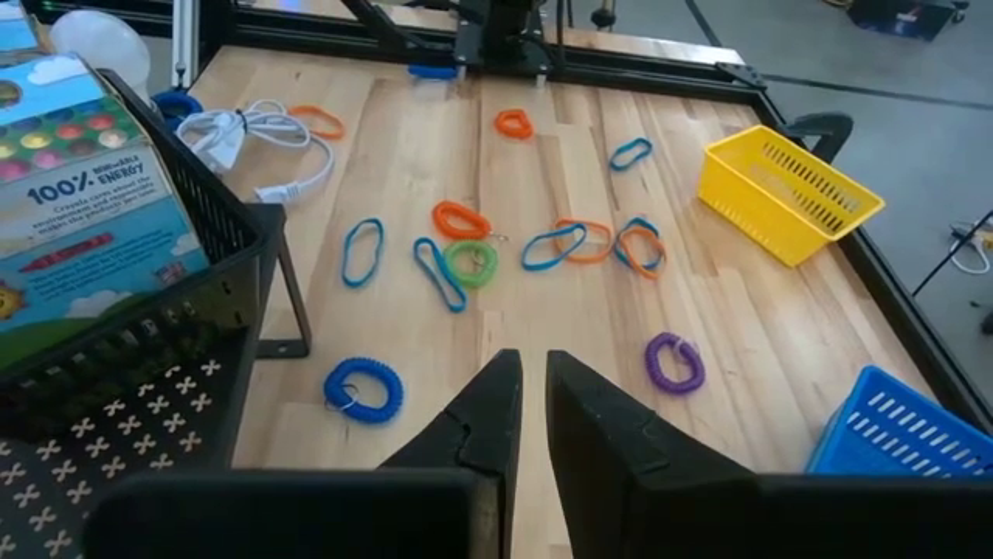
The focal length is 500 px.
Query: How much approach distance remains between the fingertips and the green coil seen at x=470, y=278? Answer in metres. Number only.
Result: 0.310
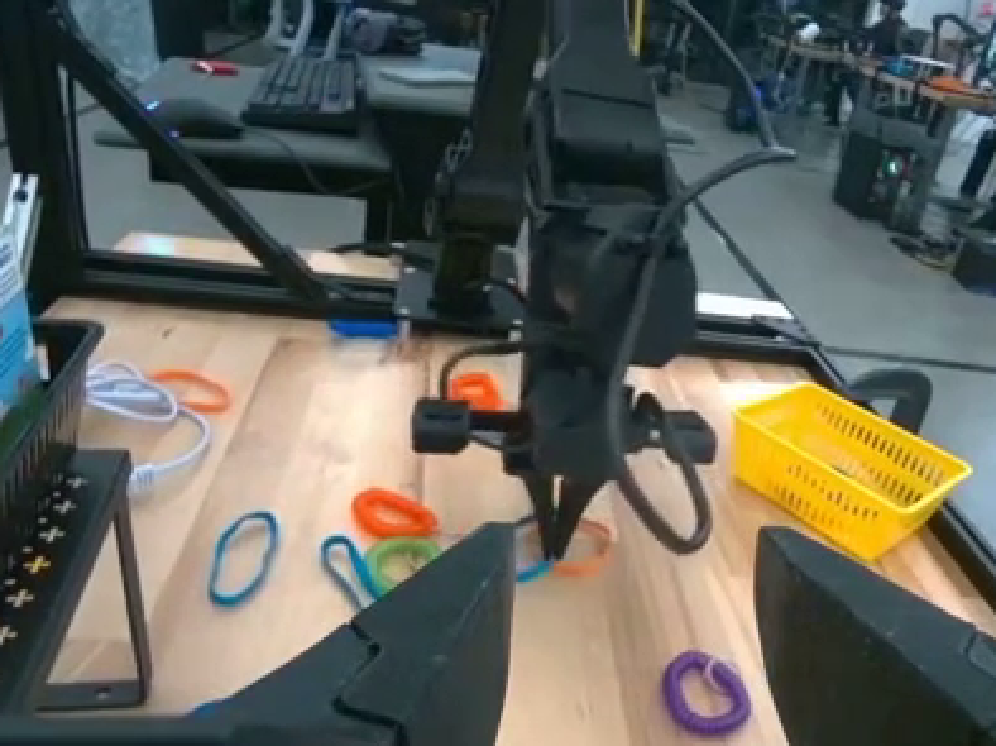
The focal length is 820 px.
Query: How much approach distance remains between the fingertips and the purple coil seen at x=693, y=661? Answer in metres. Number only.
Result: 0.289
